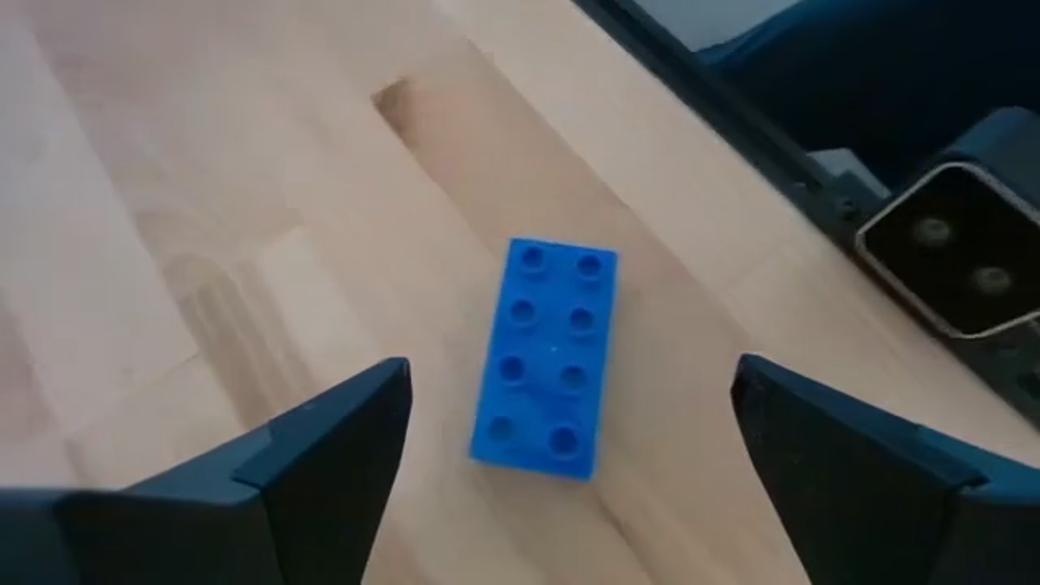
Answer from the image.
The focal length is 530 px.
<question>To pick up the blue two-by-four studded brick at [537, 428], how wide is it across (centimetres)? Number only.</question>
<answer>3.1</answer>
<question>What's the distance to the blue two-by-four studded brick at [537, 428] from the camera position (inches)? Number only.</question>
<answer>5.3</answer>
